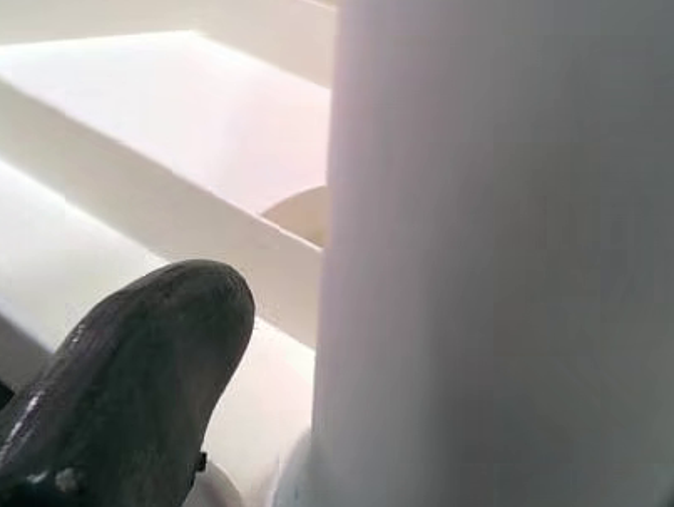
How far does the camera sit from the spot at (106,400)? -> 7 centimetres
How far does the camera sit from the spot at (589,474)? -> 6 centimetres
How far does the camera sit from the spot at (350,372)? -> 7 centimetres
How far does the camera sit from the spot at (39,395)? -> 7 centimetres
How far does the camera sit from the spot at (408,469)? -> 7 centimetres
